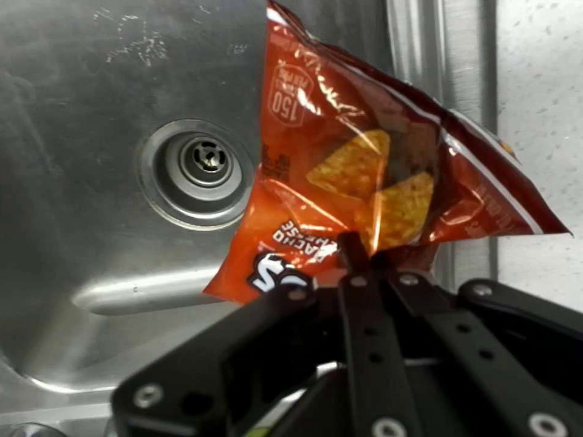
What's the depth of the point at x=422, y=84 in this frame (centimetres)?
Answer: Approximately 24.1 centimetres
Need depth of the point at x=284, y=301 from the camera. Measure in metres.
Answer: Approximately 0.115 metres
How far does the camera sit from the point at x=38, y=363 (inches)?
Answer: Approximately 16.0 inches
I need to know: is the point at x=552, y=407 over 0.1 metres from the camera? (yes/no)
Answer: No
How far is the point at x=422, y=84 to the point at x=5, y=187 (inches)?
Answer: Approximately 15.2 inches
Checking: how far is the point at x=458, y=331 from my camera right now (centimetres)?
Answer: Approximately 9.8 centimetres
